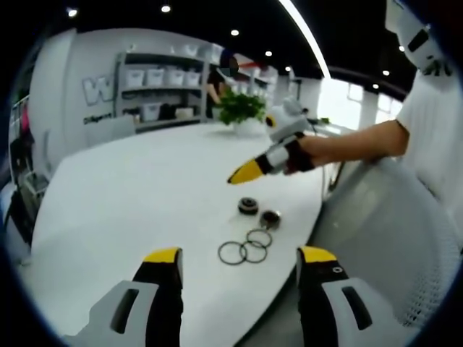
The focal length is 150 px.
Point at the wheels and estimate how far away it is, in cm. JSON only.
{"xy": [248, 204], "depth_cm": 30.4}
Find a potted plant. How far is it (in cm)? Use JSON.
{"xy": [241, 108], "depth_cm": 85.8}
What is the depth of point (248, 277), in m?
0.183
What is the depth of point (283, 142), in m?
0.253
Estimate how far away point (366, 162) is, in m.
0.271
